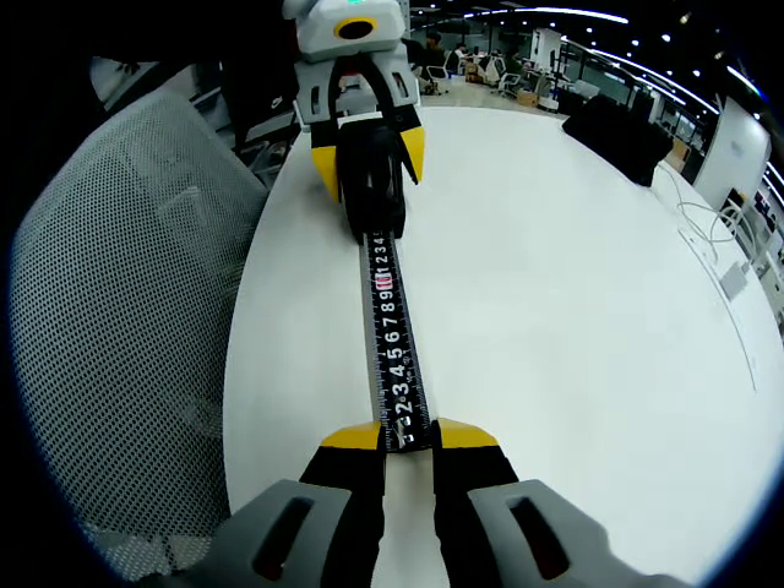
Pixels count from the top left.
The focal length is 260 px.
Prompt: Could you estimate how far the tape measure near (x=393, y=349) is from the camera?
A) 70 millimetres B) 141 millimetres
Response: B) 141 millimetres

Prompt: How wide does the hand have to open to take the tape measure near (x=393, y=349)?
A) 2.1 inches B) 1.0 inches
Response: B) 1.0 inches

